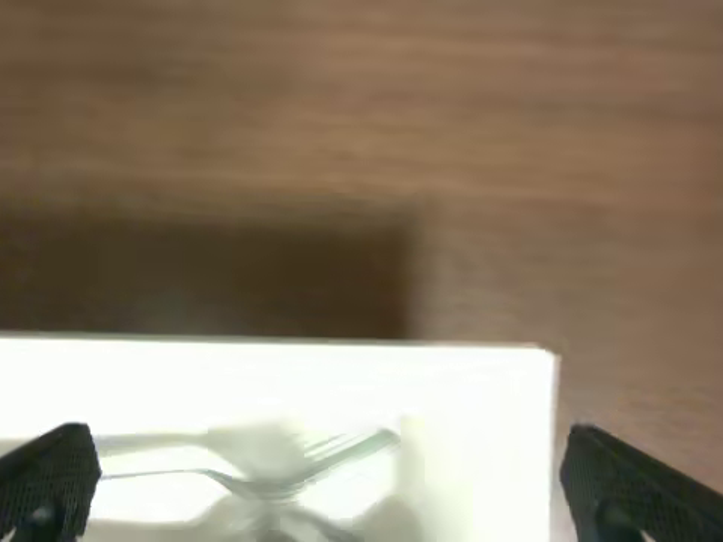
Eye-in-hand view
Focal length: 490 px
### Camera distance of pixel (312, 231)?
roughly 194 mm

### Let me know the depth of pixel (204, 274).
roughly 187 mm

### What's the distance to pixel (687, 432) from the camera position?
roughly 231 mm

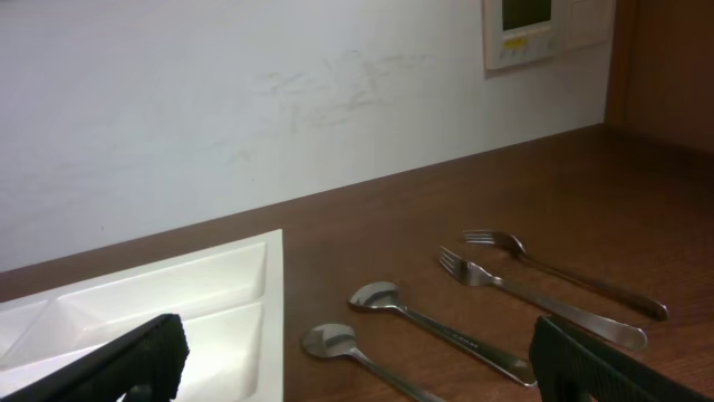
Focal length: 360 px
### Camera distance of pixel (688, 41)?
roughly 512 mm

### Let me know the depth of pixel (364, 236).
roughly 484 mm

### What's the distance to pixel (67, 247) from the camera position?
roughly 607 mm

